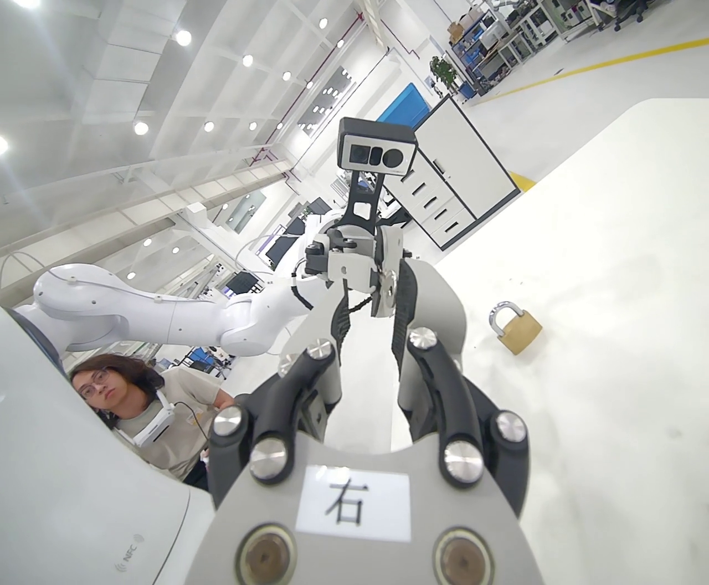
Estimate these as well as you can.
The little silver key located at <386, 292>: more than 10 centimetres from the lens or not?
Yes
What's the camera depth reading for the white table located at <609, 249>? I need it in centimeters.
About 29.0 centimetres
how far is the white table located at <609, 249> from the gold padlock located at <517, 330> in real life
I need it in centimeters.
About 14.3 centimetres
So how far away from us is the spot at pixel <509, 400> in this picture? I need it in centimeters.
About 27.2 centimetres
